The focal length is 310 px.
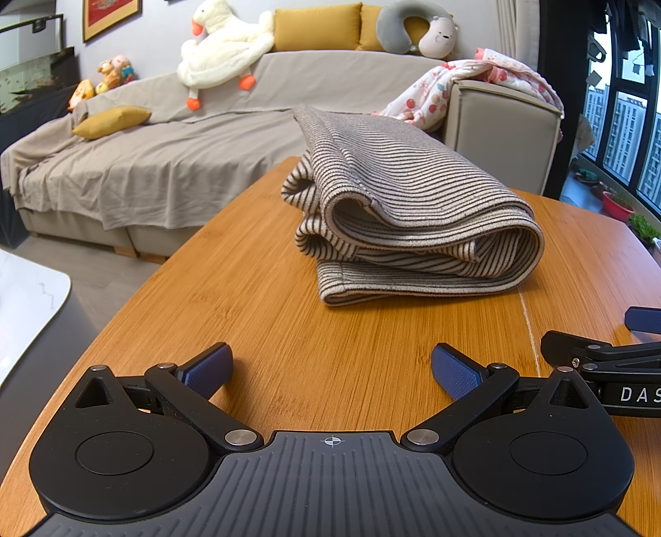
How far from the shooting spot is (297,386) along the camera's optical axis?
0.456 feet

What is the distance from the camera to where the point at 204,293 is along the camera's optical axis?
189 mm

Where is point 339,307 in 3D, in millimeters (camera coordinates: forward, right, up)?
(181, 5, -20)

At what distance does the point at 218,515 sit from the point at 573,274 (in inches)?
11.33

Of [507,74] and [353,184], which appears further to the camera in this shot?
[507,74]

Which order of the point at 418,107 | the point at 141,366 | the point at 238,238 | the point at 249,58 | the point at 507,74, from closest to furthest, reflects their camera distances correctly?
the point at 141,366
the point at 238,238
the point at 507,74
the point at 418,107
the point at 249,58

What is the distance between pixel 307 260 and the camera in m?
0.218

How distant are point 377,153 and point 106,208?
1.094 m

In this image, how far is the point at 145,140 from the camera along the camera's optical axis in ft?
3.008

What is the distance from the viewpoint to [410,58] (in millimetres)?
923

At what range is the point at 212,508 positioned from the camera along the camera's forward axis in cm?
3.9

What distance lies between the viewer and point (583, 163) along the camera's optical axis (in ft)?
7.349

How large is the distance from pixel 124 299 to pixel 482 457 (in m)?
1.115

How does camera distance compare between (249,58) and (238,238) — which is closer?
(238,238)

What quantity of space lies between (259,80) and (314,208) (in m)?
1.231

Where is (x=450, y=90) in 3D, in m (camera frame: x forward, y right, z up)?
(0.614, 0.288, 0.443)

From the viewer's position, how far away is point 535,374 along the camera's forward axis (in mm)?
138

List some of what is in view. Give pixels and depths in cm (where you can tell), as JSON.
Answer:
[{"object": "covered sofa", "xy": [165, 165], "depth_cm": 74.3}, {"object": "white tabletop", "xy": [24, 305]}, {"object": "plush duck", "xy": [223, 49], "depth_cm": 103.3}, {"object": "wooden table", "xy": [255, 289], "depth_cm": 19.4}, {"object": "striped beige-and-brown garment", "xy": [413, 215], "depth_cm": 16.6}]
